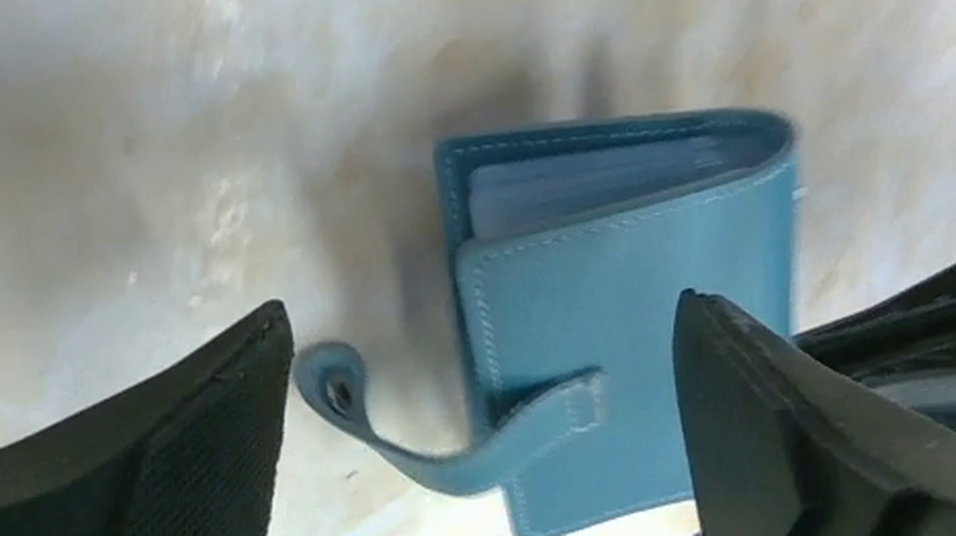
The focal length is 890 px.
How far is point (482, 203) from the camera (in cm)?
18.2
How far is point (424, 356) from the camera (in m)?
0.218
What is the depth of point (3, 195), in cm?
14.6
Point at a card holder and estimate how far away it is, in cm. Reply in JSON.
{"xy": [611, 213], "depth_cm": 17.2}
